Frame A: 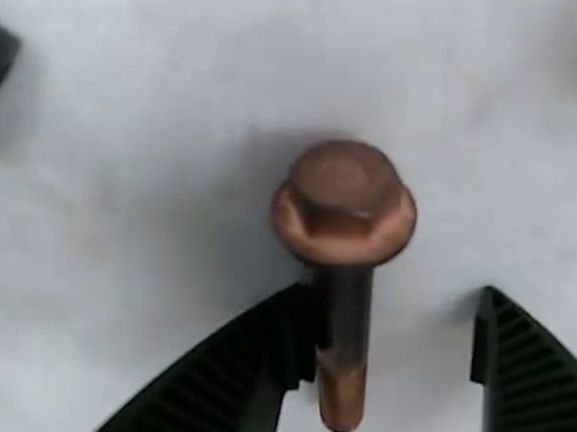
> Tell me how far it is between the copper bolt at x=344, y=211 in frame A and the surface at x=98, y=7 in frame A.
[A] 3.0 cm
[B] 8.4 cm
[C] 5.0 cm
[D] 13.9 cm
C
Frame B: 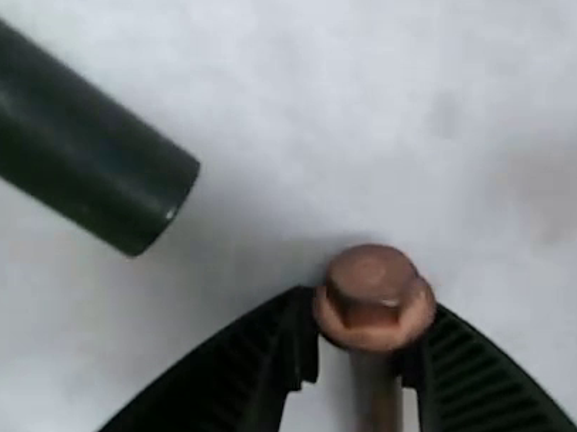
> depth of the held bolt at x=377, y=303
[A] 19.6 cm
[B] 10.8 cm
B
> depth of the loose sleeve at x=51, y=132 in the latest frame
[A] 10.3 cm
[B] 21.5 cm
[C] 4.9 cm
A
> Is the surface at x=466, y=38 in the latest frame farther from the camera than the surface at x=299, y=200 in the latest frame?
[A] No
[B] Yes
A
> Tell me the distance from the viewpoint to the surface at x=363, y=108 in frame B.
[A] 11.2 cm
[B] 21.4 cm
A
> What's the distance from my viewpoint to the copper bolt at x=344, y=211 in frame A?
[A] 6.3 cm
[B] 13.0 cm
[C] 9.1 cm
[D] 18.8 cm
C
